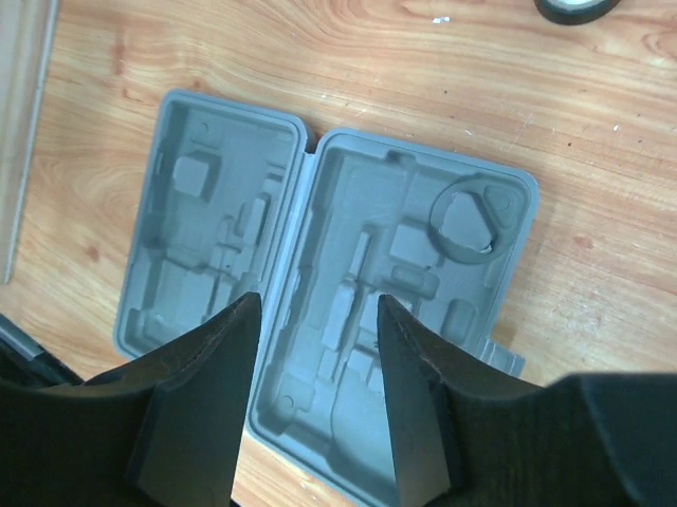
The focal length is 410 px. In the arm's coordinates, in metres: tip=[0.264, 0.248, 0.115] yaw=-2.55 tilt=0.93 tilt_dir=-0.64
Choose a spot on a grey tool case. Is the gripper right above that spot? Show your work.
Grey tool case: pixel (323, 229)
Spot straight below the gripper: (392, 284)
Gap right in the picture ≈ -0.045 m
Gap up in the picture ≈ 0.032 m
Picture right, in the arm's axes = (cos(yaw), sin(yaw)) = (cos(-2.55), sin(-2.55)) = (-0.830, -0.558)
Picture up, in the arm's axes = (-sin(yaw), cos(yaw)) = (0.558, -0.830)
Move = gap right × picture right + gap up × picture up = -0.045 × (-0.830, -0.558) + 0.032 × (0.558, -0.830) = (0.055, -0.001) m
New position = tip + move = (0.264, 0.248) + (0.055, -0.001) = (0.319, 0.247) m
Length of the move = √(0.055² + (-0.001)²) = 0.055 m
Lined up (within 0.02 m)? 0.055 ≥ 0.02, so no
